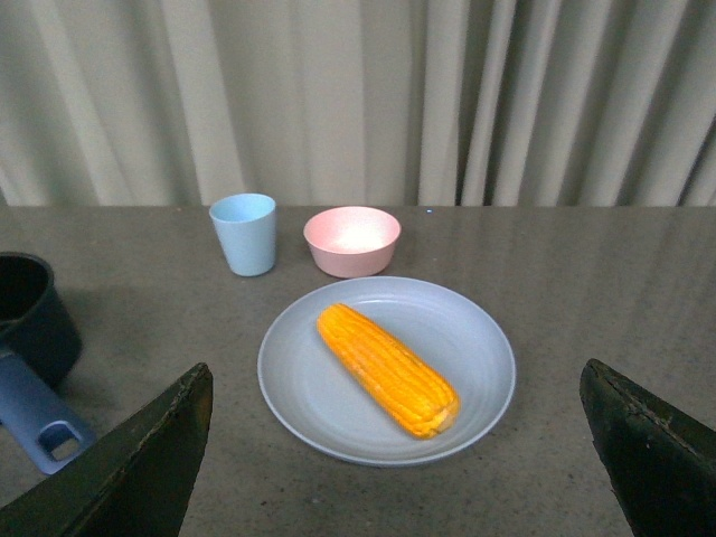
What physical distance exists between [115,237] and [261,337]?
0.327 m

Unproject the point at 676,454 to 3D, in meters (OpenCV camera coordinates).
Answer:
(0.053, 0.030, 0.073)

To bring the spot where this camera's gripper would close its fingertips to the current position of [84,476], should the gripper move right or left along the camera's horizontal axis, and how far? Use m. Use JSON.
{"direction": "left", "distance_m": 0.049}

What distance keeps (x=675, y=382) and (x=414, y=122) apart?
0.460 m

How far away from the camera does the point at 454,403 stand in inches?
13.30

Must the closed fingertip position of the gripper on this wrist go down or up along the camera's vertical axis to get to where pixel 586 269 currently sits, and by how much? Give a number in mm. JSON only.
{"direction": "up", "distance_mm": 29}

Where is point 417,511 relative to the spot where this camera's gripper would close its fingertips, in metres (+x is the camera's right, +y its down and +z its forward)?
(0.033, 0.141, 0.203)

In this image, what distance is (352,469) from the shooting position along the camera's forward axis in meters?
0.331

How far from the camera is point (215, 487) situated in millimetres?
321

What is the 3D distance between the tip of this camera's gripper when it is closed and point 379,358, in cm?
26.4

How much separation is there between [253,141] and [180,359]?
37.0 centimetres

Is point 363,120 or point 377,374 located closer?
point 377,374

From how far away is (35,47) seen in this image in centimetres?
61.1

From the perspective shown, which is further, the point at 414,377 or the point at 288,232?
the point at 288,232

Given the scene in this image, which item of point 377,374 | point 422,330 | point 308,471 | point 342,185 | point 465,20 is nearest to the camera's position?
point 308,471

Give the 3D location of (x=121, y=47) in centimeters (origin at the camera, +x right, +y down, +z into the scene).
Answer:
(-31.5, -30.1, 58.7)

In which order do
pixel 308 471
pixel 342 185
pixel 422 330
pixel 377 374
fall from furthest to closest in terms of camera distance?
pixel 342 185
pixel 422 330
pixel 377 374
pixel 308 471

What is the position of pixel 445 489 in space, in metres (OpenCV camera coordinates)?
(0.062, 0.154, 0.316)

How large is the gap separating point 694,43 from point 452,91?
315mm

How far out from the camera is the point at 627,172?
0.674 metres

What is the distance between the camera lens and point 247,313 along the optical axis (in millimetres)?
487

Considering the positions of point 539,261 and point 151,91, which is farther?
point 151,91

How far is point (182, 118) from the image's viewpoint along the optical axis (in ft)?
2.143

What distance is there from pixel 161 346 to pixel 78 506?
41.8 cm

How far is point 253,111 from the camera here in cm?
64.5

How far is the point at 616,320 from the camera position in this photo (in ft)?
1.541

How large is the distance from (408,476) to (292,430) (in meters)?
0.091
